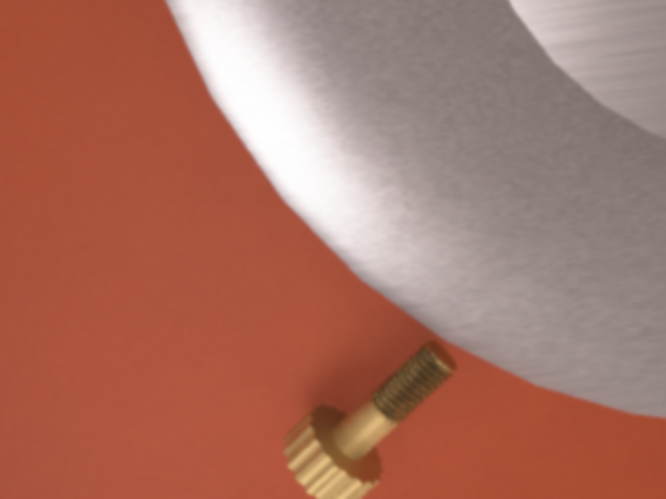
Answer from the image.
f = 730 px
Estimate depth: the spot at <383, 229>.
4.6 in.
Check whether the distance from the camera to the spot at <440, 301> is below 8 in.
Yep.
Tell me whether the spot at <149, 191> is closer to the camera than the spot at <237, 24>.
Nope.
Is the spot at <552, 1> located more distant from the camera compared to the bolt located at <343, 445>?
Nope.
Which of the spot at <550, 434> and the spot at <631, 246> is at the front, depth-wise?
The spot at <631, 246>.
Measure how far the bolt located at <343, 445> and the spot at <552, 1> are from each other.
3.3 in.
